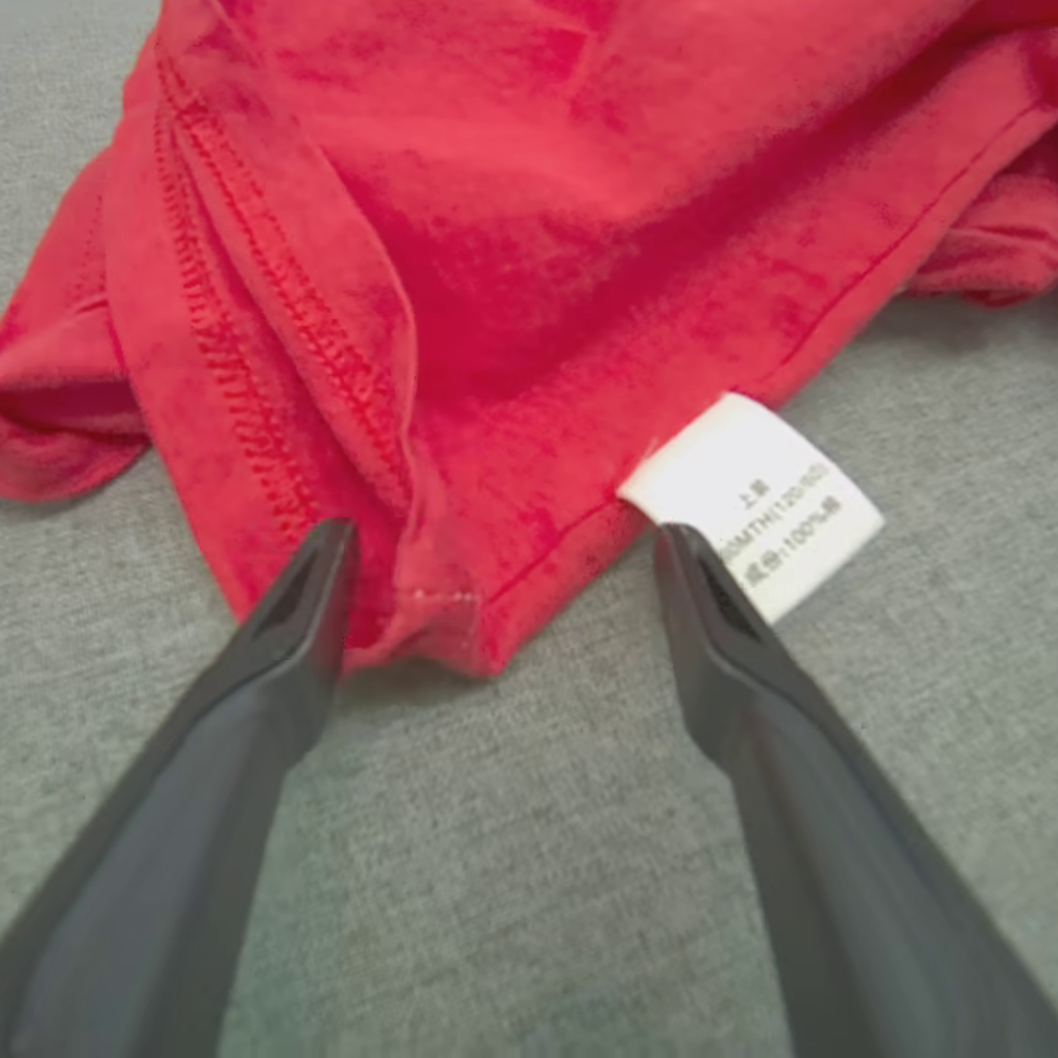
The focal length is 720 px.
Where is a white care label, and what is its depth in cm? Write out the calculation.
Location: (736, 479)
Edges: (676, 435), (835, 572)
Apparent size = √((835 − 676)² + (572 − 435)²) = 210 px
Actual size ≈ 3.0 cm
Distance from the camera = focal length × actual size ÷ apparent size = 720 × 3.0 ÷ 210 = 10.3 cm
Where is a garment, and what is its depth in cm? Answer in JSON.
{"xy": [456, 229], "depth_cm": 11.3}
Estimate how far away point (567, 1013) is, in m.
0.086
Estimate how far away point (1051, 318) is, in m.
0.163
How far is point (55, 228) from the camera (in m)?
0.135
